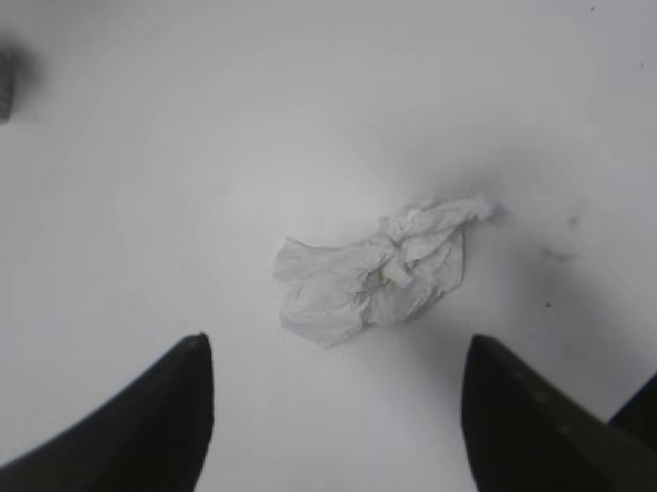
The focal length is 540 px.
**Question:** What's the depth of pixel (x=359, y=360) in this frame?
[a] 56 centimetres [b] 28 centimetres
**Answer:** b

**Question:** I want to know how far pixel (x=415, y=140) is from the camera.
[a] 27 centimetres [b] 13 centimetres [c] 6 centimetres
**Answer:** a

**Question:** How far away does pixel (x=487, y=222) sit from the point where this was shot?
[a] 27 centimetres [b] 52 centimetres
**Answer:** a

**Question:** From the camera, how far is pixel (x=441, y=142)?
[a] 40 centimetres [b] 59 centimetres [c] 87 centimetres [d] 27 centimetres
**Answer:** d

